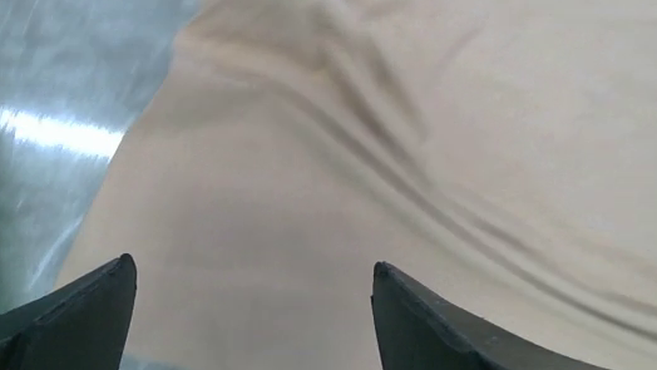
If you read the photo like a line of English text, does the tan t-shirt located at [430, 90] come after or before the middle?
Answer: after
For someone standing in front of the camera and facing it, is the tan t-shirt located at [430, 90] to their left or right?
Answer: left
